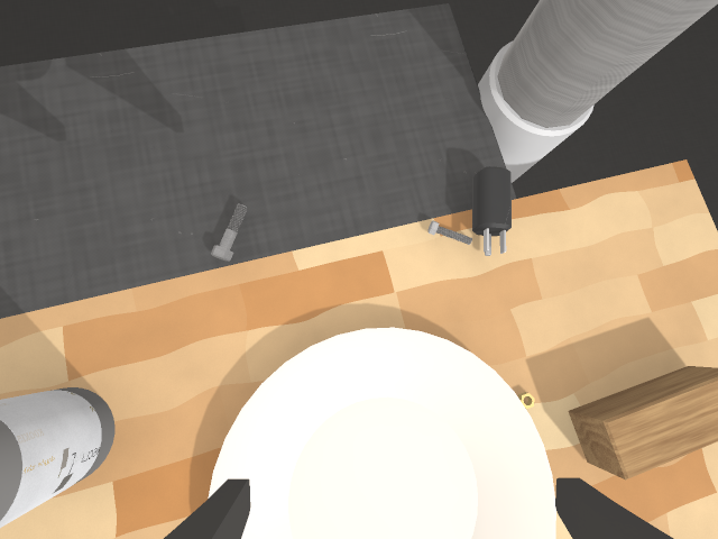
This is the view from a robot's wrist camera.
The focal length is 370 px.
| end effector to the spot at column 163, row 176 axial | 18.9 centimetres |
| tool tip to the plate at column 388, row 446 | 16.9 centimetres |
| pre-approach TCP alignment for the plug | right by 8.3 centimetres, then up by 8.5 centimetres |
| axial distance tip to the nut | 17.0 centimetres |
